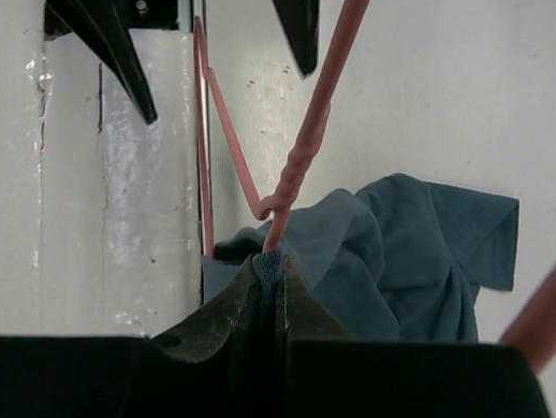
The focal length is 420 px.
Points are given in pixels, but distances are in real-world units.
The direct distance between the spot at <145, 109> and the spot at <107, 212> works out to 25.2 centimetres.
Checking the spot at <145, 109> against the spot at <107, 212>, the farther from the camera turns out to be the spot at <107, 212>.
The spot at <33, 314> and the spot at <145, 274> are 10.7 centimetres apart.
